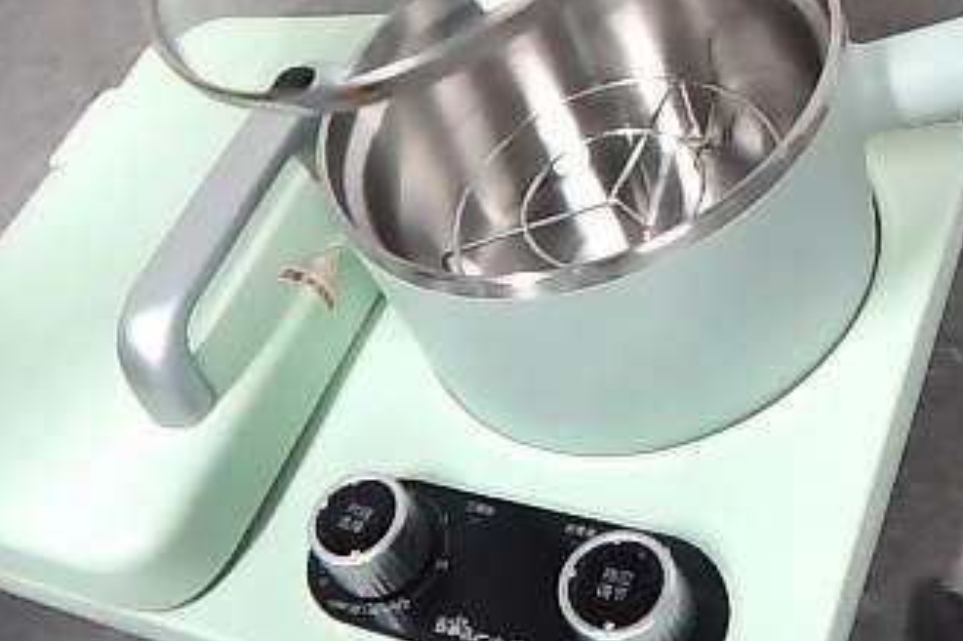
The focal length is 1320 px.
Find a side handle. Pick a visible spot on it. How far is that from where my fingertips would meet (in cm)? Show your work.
Where the fingertips would meet: pixel (452, 631), depth ≈ 12.3 cm
Side handle: pixel (162, 370), depth ≈ 41.2 cm
Ahead = object depth - fingertip depth = 41.2 - 12.3 = 28.9 cm
Right of the fingertips ≈ -8.8 cm
Down from the fingertips ≈ -1.2 cm
Straight-line distance = √(ahead² + right² + down²) = √(28.9² + (-8.8)² + (-1.2)²) = 30.2 cm
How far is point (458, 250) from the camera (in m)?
0.39
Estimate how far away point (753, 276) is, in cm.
35.0
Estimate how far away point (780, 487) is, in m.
0.37
